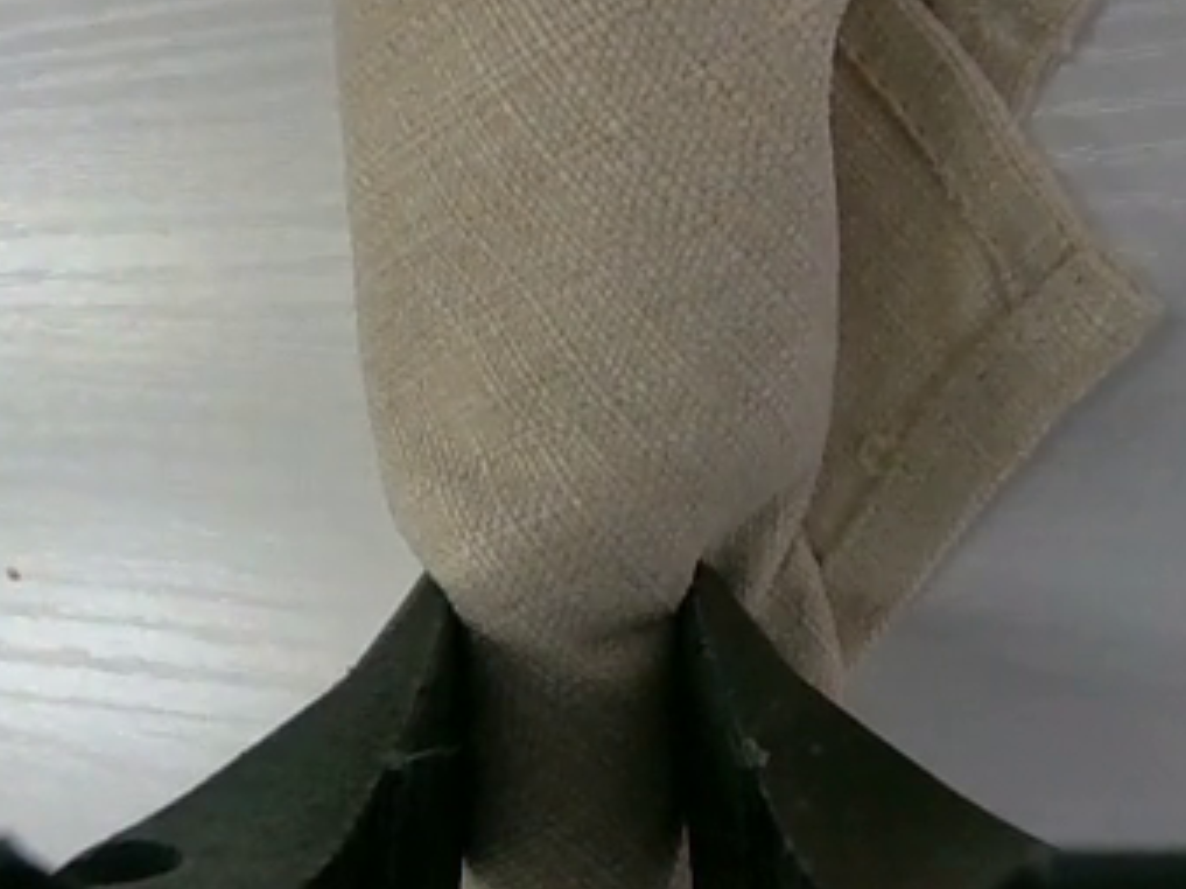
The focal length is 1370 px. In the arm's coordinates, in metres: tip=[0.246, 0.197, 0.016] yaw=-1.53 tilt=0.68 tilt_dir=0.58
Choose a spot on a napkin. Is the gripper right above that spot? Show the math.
Napkin: at (599, 106)
Going straight down, the gripper lands at: (574, 614)
Error right in the picture ≈ 0.011 m
Error up in the picture ≈ 0.056 m
Picture right, in the arm's axes = (cos(yaw), sin(yaw)) = (cos(-1.53), sin(-1.53)) = (0.041, -0.999)
Picture up, in the arm's axes = (-sin(yaw), cos(yaw)) = (0.999, 0.041)
Move = error right × picture right + error up × picture up = 0.011 × (0.041, -0.999) + 0.056 × (0.999, 0.041) = (0.056, -0.009) m
New position = tip + move = (0.246, 0.197) + (0.056, -0.009) = (0.302, 0.188) m
Length of the move = √(0.056² + (-0.009)²) = 0.057 m
Lined up (within 0.02 m)? 0.057 ≥ 0.02, so no
